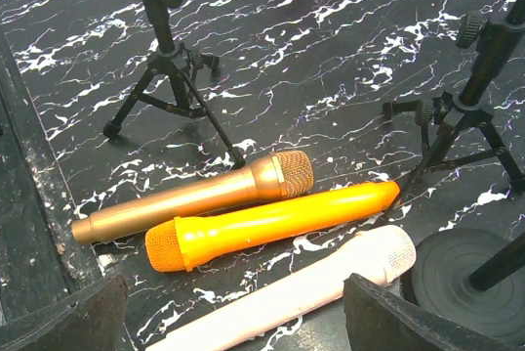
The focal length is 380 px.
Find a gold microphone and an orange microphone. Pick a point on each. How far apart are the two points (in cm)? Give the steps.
Gold microphone: pixel (197, 195), depth ≈ 35.9 cm
Orange microphone: pixel (265, 224), depth ≈ 33.7 cm
Offset across the image ≈ 6.8 cm
Depth offset = 35.9 − 33.7 = 2.2 cm
Distance = √(offset across the image² + depth offset²) = √(6.8² + 2.2²) = 7.1 cm
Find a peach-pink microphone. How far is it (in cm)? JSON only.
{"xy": [285, 298], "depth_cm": 30.6}
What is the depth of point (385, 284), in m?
0.309
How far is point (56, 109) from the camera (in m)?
0.473
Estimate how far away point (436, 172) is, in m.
0.382
